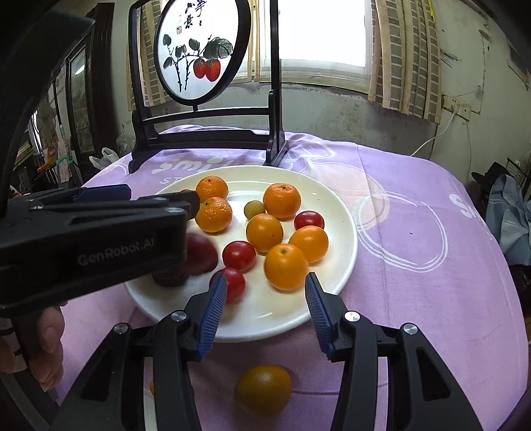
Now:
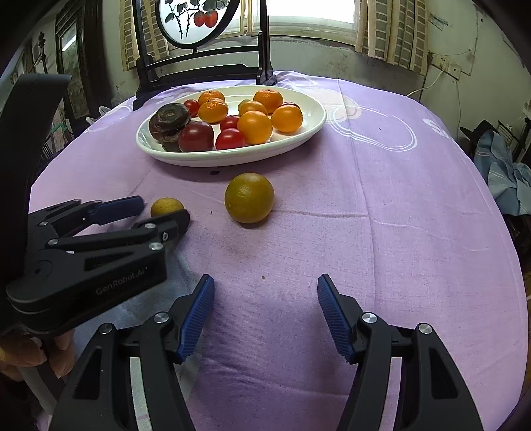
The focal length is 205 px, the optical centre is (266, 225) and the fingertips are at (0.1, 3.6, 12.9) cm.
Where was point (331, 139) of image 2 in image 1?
[358, 262]
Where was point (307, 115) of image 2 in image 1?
[332, 228]
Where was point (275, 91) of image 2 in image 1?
[291, 189]
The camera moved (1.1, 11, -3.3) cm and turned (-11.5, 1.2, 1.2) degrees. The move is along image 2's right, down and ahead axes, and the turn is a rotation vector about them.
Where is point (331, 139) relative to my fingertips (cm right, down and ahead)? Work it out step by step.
Match in image 1: (358, 262)
Lens distortion: too large to triangulate
Depth ~ 23.4 cm
Right of the camera ~ 8.2 cm
Down from the camera ~ -11.0 cm
From the fingertips = (right, down, depth) - fingertips = (8.2, -11.0, 23.4) - (0.1, 3.6, 12.9) = (8.1, -14.6, 10.5) cm
Between the fingers? no
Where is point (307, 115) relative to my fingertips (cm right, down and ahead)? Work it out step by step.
Match in image 1: (332, 228)
Lens distortion: too large to triangulate
Depth ~ 25.2 cm
Right of the camera ~ 5.7 cm
Down from the camera ~ -15.3 cm
From the fingertips = (right, down, depth) - fingertips = (5.7, -15.3, 25.2) - (0.1, 3.6, 12.9) = (5.6, -18.9, 12.3) cm
Between the fingers? no
